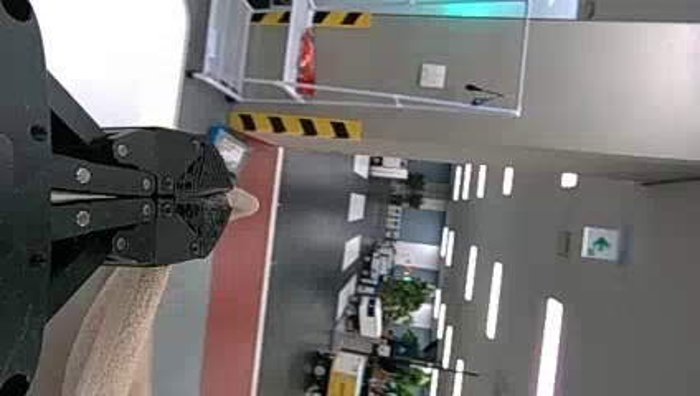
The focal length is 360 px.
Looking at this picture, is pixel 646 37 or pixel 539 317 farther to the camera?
pixel 539 317

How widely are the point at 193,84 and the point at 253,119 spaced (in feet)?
1.31

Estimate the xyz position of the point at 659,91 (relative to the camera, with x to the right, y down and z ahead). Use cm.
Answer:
(149.9, -50.9, 171.5)

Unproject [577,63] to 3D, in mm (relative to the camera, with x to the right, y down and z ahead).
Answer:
(1143, -671, 1785)

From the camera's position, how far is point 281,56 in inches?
81.40

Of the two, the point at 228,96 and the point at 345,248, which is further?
the point at 345,248

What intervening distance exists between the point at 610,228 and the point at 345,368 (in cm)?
378.2

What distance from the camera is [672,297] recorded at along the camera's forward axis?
2.09 metres

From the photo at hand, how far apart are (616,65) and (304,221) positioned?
9.966ft

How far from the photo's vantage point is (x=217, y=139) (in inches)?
75.65

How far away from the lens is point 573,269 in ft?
10.95

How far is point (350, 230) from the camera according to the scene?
23.178 feet

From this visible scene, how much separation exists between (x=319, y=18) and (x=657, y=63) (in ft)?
5.71

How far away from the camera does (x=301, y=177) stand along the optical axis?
12.257ft

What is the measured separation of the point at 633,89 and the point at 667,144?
0.31m

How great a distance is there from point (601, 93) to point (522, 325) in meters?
3.68

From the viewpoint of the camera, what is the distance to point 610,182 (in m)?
2.89

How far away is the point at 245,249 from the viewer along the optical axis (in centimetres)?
259.5

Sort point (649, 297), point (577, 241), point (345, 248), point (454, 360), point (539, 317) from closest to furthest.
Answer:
point (649, 297) < point (577, 241) < point (539, 317) < point (345, 248) < point (454, 360)

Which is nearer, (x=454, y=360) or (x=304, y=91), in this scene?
(x=304, y=91)

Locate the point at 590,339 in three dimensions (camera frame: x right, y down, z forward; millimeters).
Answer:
(1978, 1177, 2916)

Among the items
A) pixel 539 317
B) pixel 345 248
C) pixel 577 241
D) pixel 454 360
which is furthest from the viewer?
pixel 454 360

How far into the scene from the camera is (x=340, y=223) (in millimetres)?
6023
